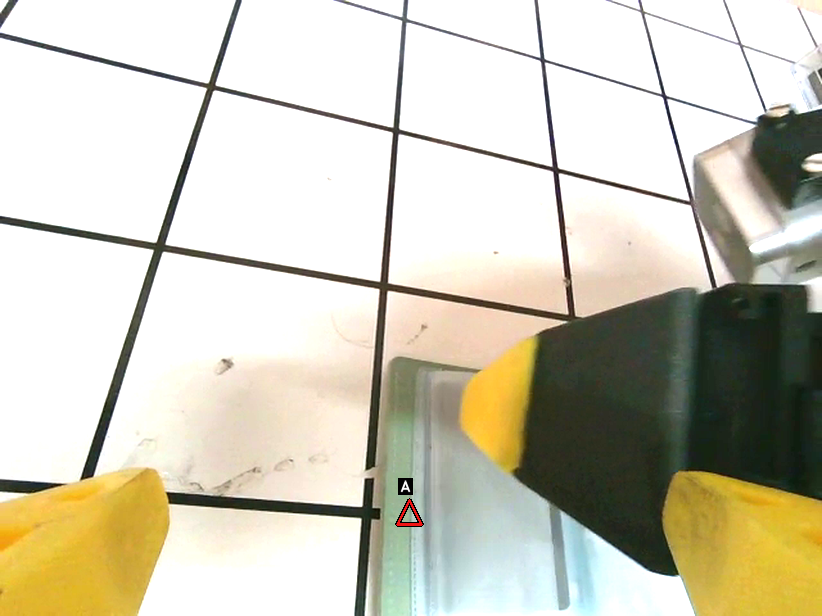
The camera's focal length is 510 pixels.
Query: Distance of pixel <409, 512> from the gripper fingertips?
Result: ~11.1 cm
